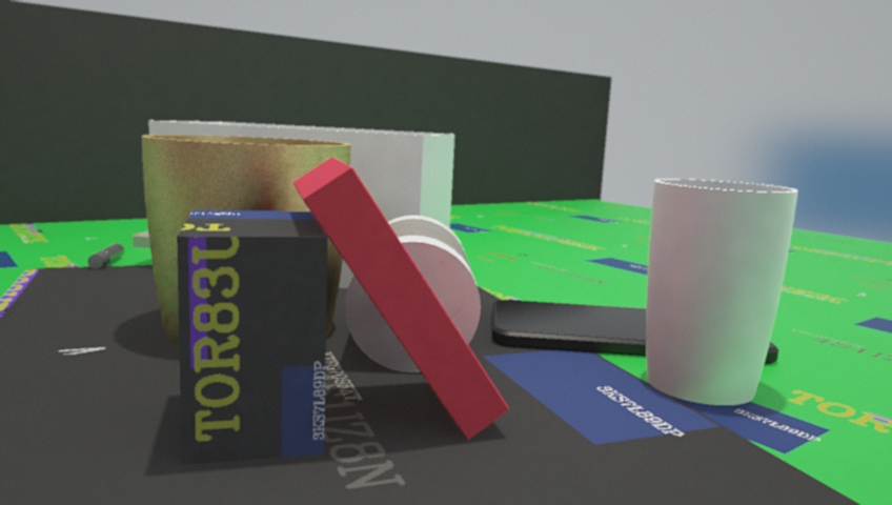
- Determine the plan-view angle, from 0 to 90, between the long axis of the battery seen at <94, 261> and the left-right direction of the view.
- 83°
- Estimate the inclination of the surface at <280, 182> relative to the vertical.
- 2°
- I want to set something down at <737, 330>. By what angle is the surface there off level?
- 85°
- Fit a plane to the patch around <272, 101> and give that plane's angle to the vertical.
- 0°
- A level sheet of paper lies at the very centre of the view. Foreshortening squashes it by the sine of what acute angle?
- 11°
